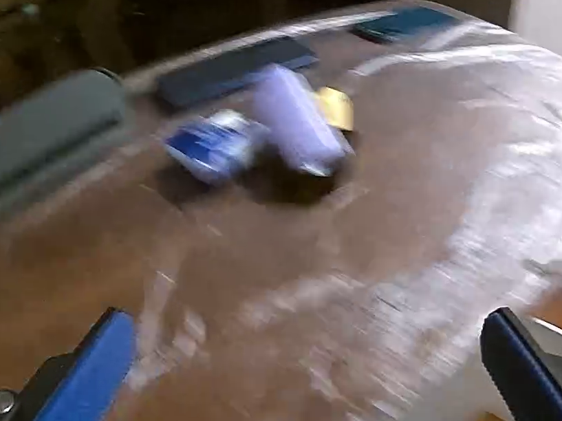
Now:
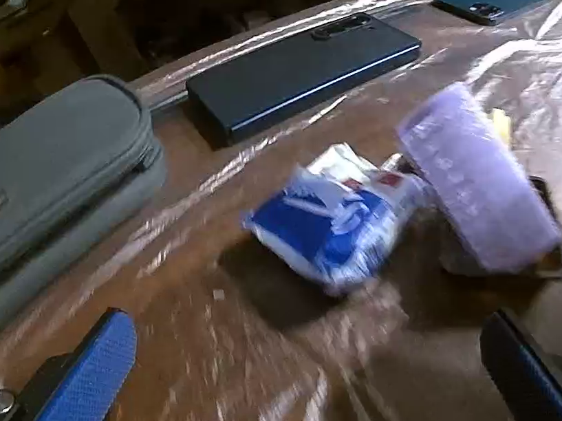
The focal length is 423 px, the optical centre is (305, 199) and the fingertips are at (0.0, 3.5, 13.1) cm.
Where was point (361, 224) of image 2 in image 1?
[223, 142]
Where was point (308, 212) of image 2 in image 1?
[195, 136]
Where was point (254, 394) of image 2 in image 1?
[152, 238]
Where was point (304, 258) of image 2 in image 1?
[191, 161]
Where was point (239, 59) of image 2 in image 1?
[192, 64]
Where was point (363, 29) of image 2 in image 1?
[279, 46]
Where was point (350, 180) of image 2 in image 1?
[228, 125]
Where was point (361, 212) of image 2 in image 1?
[224, 138]
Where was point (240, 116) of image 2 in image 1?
[184, 98]
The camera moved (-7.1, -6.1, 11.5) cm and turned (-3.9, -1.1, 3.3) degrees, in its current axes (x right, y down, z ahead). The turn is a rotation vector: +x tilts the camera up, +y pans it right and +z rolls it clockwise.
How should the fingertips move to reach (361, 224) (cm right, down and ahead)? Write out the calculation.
Same point in image 1: (223, 142)
Lens distortion: small
Without the rotation = (223, 142) rotated by (3.9, 1.1, -3.3) degrees = (227, 117)
Disparity in x = 227 − 361 = -134 px
Pixels from centre = 227 − 305 = -78 px
Depth = (focal length × move right − pixels from centre × move ahead) / disparity = (423 × (-7.1) − (-78) × 11.5) / (-134) = (-3003.3 − (-897)) / (-134) = -2106.3 / (-134) = 15.7 cm
Right of the camera = (x − centre x) × depth / focal length = (361 − 305) × 15.7 / 423 = 2.1 cm
Down from the camera = (y − centre y) × depth / focal length = (224 − 199) × 15.7 / 423 = 0.9 cm
From the fingertips = (right, down, depth) − fingertips = (2.1, 0.9, 15.7) − (0.0, 3.5, 13.1) = (2.1, -2.6, 2.6) cm
If I closed now, would that point be between the fingertips? no
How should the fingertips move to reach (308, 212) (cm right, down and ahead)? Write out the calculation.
Same point in image 1: (195, 136)
Lens distortion: small
Without the rotation = (195, 136) rotated by (3.9, 1.1, -3.3) degrees = (198, 113)
Disparity in x = 198 − 308 = -110 px
Pixels from centre = 198 − 305 = -107 px
Depth = (focal length × move right − pixels from centre × move ahead) / disparity = (423 × (-7.1) − (-107) × 11.5) / (-110) = (-3003.3 − (-1230.5)) / (-110) = -1772.8 / (-110) = 16.1 cm
Right of the camera = (x − centre x) × depth / focal length = (308 − 305) × 16.1 / 423 = 0.1 cm
Down from the camera = (y − centre y) × depth / focal length = (212 − 199) × 16.1 / 423 = 0.5 cm
From the fingertips = (right, down, depth) − fingertips = (0.1, 0.5, 16.1) − (0.0, 3.5, 13.1) = (0.1, -3.0, 3.0) cm
If I closed now, would that point be between the fingertips? no
